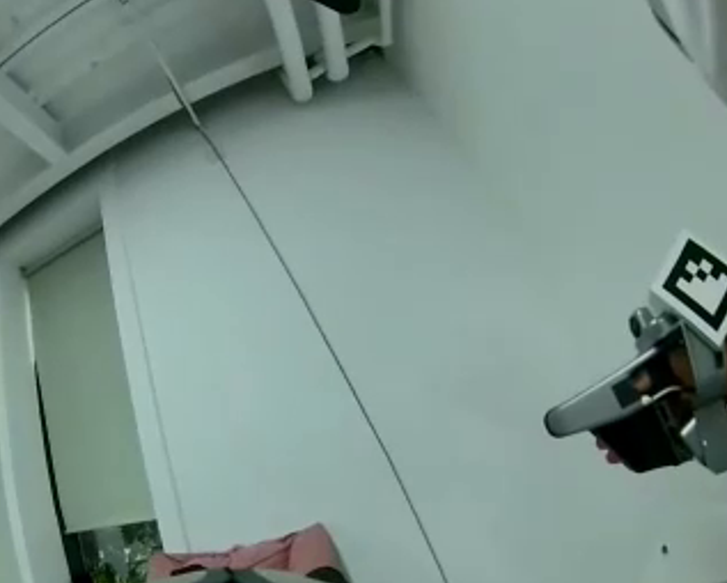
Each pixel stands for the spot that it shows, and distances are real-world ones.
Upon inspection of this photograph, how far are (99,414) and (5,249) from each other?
1.233 m

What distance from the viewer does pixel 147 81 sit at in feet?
4.791

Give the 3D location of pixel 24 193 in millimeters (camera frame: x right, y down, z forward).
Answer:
(-1688, -678, 1301)

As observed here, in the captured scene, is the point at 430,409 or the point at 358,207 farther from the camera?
the point at 358,207

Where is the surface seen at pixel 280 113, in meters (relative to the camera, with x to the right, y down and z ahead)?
(-0.339, -0.873, 1.662)

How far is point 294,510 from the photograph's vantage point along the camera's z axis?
0.993 metres

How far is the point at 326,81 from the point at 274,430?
1679 mm

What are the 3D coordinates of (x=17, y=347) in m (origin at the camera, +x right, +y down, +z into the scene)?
(-1.831, 0.185, 1.242)

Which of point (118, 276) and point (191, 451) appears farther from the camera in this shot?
point (118, 276)

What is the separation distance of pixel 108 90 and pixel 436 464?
85.81 inches

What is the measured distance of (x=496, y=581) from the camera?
958mm

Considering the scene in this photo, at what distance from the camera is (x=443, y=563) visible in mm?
969

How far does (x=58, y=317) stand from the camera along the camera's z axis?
143.8cm

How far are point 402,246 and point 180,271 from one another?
883 millimetres

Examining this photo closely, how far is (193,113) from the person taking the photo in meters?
1.522

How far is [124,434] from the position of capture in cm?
123.9

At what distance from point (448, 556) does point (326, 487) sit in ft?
1.568

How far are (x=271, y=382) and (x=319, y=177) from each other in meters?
0.874

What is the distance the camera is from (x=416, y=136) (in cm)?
160.8

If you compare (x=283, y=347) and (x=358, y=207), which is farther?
(x=358, y=207)

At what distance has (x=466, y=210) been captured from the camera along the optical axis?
4.817 ft
